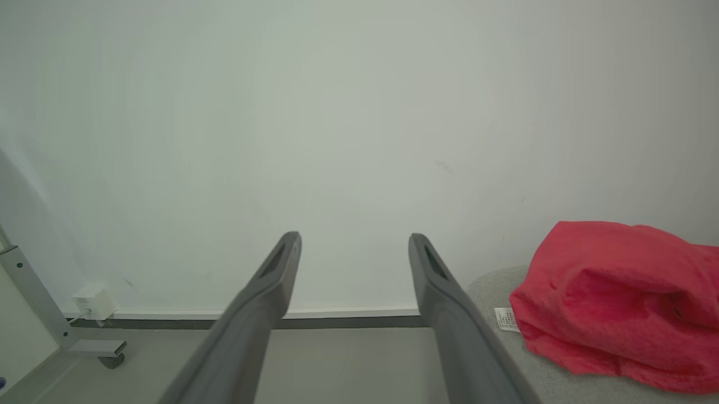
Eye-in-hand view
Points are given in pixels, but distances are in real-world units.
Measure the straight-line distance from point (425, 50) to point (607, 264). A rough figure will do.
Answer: Somewhere around 43 cm.
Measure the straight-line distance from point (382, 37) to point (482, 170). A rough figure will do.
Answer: Somewhere around 31 cm.
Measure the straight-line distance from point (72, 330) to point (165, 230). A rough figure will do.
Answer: Somewhere around 40 cm.
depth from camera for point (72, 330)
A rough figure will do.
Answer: The camera is 71 cm from point (72, 330).
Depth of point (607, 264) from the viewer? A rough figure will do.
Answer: About 21 cm.
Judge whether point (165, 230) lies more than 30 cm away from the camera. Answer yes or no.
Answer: Yes.
